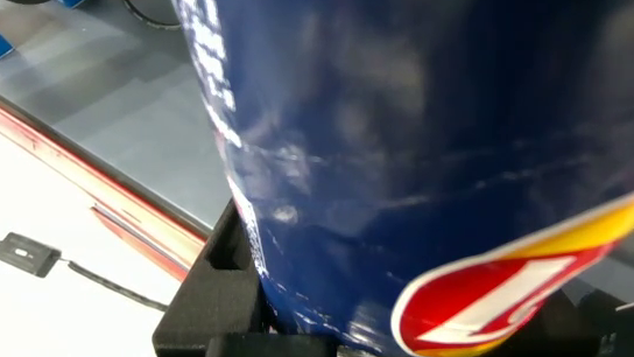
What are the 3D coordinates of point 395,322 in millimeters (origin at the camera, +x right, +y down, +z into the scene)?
(13, 24, 63)

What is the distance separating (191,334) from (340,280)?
0.112ft

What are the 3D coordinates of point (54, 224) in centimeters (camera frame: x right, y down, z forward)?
(-86.5, 15.1, 126.9)

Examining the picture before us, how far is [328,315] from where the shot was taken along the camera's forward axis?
67 millimetres

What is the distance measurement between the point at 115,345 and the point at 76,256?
0.313 m

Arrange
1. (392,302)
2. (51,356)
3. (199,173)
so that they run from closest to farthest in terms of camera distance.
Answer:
(392,302), (199,173), (51,356)

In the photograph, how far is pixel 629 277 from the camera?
24.1 centimetres

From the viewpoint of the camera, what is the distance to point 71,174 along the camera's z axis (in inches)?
13.82

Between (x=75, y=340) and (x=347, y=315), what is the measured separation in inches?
54.34

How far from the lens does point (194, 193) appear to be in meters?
0.328

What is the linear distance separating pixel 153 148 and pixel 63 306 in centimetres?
111.4

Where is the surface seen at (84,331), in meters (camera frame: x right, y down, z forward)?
(-0.693, 0.457, 1.157)

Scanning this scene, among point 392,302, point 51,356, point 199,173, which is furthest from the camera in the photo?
point 51,356

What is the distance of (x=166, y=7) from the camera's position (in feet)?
1.453

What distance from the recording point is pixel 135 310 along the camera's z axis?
3.859 feet

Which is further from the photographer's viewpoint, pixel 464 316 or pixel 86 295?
pixel 86 295

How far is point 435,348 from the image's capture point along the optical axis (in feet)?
0.220

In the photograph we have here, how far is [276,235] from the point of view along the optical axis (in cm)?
5.8

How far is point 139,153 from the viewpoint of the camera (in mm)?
354

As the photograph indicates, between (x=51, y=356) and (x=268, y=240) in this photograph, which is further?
(x=51, y=356)

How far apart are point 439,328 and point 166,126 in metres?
0.352

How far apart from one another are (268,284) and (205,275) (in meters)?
0.020

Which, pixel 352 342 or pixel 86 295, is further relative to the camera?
pixel 86 295
